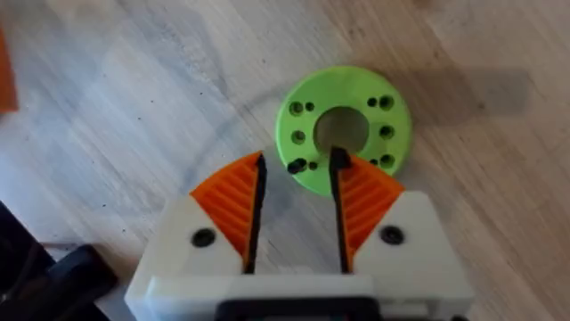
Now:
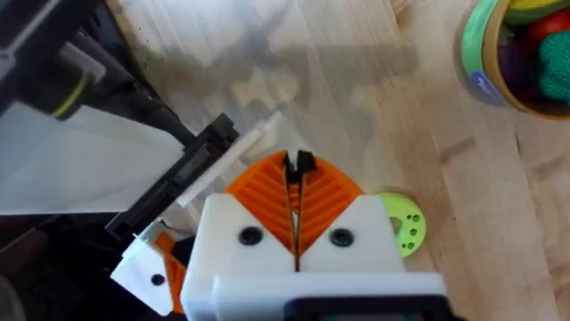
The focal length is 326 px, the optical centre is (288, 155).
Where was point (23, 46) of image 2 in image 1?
moved
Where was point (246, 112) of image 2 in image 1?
[74, 23]
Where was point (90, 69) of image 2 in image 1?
moved
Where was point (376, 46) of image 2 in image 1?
out of view
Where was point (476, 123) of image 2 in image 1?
out of view
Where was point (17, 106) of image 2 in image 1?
out of view
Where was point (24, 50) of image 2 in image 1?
moved
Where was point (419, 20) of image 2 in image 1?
out of view
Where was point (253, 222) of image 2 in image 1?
on the gripper
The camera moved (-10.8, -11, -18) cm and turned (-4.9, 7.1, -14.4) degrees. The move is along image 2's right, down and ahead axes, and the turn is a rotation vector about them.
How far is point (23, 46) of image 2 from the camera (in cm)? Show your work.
Same point in image 1: it moved, so can't triangulate
Depth ≈ 9.4 cm
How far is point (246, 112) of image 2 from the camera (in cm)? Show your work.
Same point in image 1: (74, 23)
Lens distortion: small
With the camera's turn undone = (74, 23) rotated by (4.9, -7.1, 14.4) degrees = (49, -87)
Parallax in y = -87 - 112 = -199 px
Pixels from centre = -87 - 155 = -242 px
Depth = (focal length · move down - pixels from centre · move ahead) / parallax = (326 · (-11) - (-242) · (-18)) / (-199) = (-3586 - 4356) / (-199) = -7942 / (-199) = 39.9 cm
